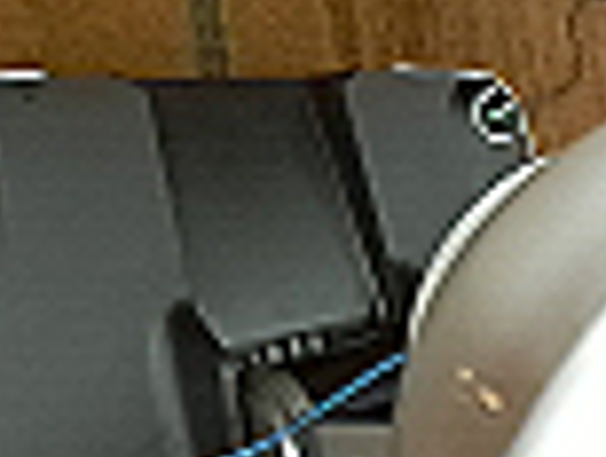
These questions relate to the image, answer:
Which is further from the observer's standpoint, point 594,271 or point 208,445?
point 208,445

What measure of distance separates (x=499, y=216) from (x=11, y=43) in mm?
752

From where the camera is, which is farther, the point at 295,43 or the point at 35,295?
the point at 295,43

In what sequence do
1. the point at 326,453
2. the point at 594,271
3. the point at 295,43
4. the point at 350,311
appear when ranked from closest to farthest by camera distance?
the point at 594,271
the point at 326,453
the point at 350,311
the point at 295,43

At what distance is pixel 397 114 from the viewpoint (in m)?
0.688

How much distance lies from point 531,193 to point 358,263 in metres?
0.524

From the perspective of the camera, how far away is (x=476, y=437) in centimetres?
11.4

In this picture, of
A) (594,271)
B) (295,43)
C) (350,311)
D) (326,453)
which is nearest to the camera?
(594,271)

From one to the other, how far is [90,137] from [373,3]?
0.660 meters

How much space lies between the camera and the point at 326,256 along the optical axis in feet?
2.108

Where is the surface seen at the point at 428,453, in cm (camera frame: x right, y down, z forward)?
(2.1, 3.8, 12.4)

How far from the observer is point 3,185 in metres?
0.480

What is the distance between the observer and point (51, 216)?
49.0cm

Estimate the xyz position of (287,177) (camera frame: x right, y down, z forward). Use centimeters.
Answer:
(-1.4, -4.6, 63.2)

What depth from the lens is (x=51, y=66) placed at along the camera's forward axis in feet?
2.606

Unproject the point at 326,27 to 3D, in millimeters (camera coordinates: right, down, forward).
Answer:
(33, -287, 1009)

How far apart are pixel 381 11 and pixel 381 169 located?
488 mm

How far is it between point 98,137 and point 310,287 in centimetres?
22.2

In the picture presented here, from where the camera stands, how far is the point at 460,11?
1147 mm

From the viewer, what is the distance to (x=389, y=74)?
0.686 meters

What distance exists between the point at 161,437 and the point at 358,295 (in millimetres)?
242

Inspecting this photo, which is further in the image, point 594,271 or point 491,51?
point 491,51

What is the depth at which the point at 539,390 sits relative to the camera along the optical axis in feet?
0.353
